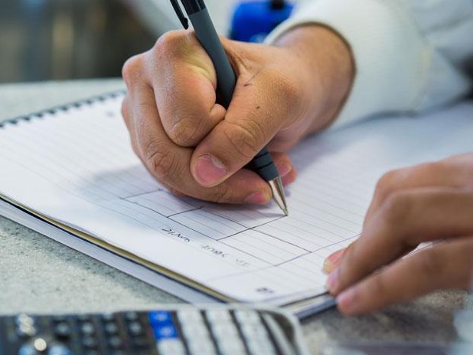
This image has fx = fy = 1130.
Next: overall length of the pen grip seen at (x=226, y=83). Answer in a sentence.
A ruler laid along the pen grip seen at (x=226, y=83) would read about 6.0 cm.
